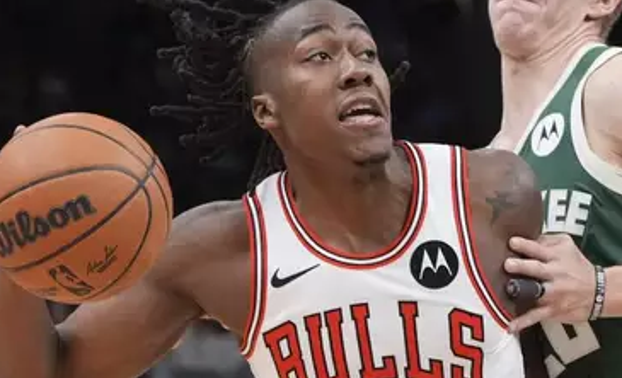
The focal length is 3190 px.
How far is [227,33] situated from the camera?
290 inches

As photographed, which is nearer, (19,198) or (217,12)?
(19,198)

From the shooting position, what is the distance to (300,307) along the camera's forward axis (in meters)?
6.47

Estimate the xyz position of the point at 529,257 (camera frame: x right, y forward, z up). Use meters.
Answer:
(0.45, 6.53, -0.14)

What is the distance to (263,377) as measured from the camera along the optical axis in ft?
21.8

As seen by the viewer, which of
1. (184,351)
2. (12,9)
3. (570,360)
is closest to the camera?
(570,360)

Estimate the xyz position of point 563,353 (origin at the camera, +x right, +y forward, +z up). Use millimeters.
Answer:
(562, 7098, -366)

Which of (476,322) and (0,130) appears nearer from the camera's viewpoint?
(476,322)

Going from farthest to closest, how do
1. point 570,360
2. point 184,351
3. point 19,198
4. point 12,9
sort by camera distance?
point 12,9 > point 184,351 > point 570,360 > point 19,198

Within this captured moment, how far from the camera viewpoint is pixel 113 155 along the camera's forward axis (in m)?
6.17

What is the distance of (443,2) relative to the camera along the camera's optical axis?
28204mm

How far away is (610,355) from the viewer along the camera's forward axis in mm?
7022

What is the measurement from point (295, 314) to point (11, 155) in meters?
0.73

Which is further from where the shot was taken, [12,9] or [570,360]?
[12,9]

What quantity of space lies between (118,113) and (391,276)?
19680mm

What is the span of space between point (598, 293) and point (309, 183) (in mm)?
701

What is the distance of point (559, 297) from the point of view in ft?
21.0

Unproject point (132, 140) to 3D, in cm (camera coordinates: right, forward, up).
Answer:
(-35, 632, 10)

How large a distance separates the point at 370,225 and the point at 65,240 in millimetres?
858

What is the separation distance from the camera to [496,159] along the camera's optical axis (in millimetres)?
6825

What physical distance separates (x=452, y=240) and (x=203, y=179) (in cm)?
1763

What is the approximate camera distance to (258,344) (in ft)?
21.6

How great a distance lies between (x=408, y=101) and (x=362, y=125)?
20.4 meters
